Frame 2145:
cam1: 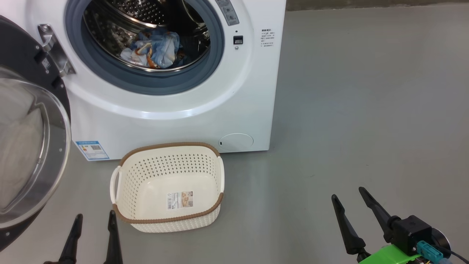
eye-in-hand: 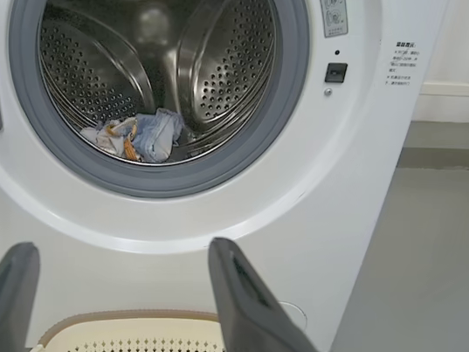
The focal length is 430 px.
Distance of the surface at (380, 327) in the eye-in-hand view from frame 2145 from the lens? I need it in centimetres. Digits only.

81.3

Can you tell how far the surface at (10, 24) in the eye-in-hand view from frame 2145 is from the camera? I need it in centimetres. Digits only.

40.6

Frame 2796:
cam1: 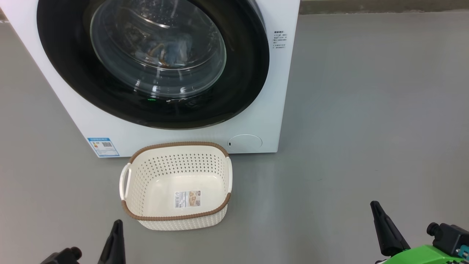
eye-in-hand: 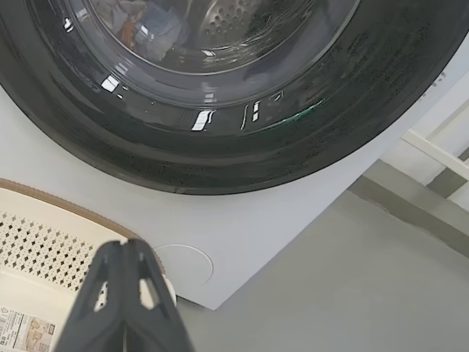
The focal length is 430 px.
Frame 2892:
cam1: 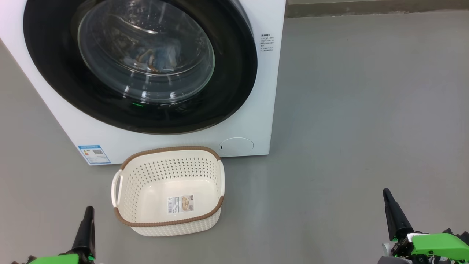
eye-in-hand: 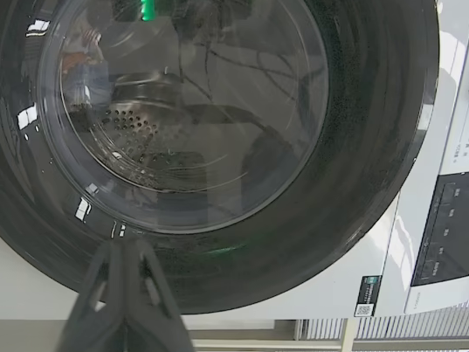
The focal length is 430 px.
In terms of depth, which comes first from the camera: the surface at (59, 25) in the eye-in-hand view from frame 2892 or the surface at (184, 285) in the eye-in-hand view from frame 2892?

surface at (59, 25) in the eye-in-hand view from frame 2892

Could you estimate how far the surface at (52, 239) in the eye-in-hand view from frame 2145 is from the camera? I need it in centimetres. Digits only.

52.4

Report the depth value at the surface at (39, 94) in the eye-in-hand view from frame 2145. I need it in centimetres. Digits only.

44.7

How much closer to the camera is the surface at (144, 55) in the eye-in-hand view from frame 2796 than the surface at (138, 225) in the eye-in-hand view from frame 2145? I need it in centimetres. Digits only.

8.5

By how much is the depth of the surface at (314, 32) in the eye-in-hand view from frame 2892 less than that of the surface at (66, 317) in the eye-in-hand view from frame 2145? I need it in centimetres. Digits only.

10.8

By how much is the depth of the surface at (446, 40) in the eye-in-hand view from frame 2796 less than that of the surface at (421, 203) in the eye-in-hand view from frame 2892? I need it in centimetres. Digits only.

7.8

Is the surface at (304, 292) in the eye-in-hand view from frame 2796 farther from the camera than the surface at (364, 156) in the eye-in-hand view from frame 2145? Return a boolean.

true

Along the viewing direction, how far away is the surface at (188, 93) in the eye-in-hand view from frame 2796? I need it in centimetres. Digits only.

49.2

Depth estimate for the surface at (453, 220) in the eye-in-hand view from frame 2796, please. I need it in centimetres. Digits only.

165.1

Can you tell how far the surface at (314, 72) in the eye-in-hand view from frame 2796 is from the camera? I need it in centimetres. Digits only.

45.4

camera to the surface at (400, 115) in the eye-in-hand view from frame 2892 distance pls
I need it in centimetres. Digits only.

42.1

